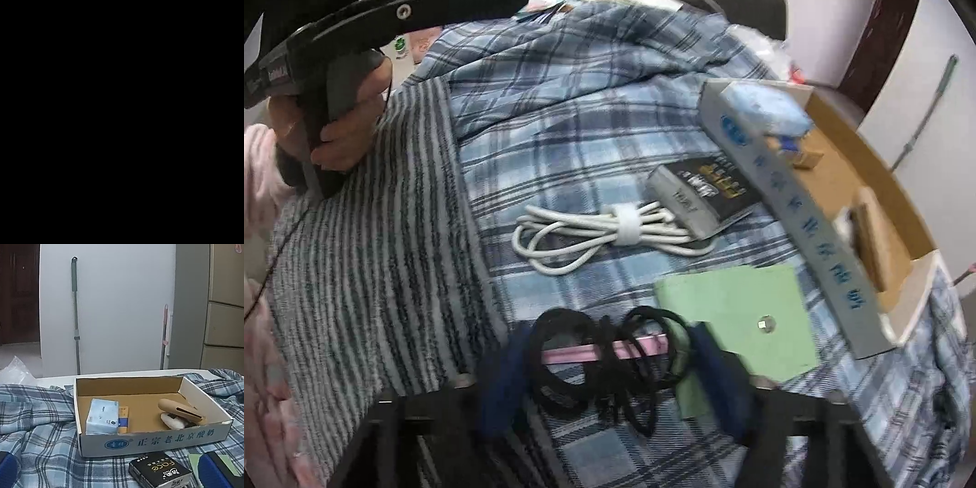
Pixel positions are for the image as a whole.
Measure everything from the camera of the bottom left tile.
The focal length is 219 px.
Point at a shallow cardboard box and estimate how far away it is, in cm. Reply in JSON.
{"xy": [151, 437], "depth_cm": 28.2}
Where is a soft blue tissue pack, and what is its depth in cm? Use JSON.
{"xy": [103, 416], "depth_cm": 29.5}
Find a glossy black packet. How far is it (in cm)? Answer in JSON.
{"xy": [159, 473], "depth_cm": 22.5}
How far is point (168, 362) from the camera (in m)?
1.670
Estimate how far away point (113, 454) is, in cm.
28.6
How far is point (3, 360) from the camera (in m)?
3.084
